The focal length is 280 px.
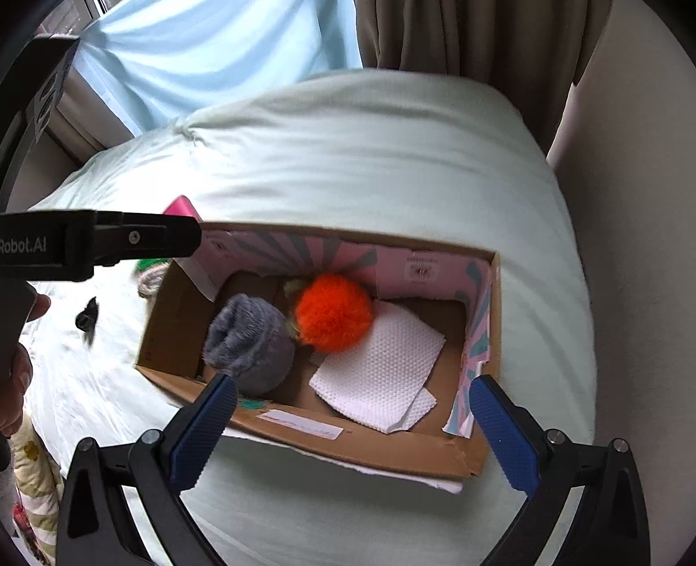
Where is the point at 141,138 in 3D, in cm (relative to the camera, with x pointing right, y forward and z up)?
(-71.3, 64.8, 51.5)

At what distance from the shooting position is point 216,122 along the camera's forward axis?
496 mm

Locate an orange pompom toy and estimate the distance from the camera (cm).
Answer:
(332, 313), 21.5 cm

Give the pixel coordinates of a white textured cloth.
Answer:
(382, 374)

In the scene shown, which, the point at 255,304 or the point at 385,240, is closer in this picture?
the point at 385,240

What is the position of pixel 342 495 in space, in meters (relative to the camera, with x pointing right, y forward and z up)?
(-0.006, 0.198, -0.195)

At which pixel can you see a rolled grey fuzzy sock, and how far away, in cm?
[247,346], 20.7 cm

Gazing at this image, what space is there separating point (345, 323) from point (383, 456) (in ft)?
0.35

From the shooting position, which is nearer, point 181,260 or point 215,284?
point 181,260

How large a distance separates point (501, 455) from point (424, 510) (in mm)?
182

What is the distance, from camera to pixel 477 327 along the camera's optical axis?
190 millimetres

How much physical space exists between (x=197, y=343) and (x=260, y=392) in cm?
10.2

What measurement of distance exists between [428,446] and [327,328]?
123 millimetres

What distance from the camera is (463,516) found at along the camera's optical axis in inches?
6.61

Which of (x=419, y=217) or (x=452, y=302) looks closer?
(x=452, y=302)

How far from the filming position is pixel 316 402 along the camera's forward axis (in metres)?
0.24

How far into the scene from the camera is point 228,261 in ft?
0.96

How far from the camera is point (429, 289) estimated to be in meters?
0.24

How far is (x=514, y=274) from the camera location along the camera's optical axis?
26.0 centimetres

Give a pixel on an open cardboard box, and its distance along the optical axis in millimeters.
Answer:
(395,449), 163 millimeters

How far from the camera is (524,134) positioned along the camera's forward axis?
1.131ft
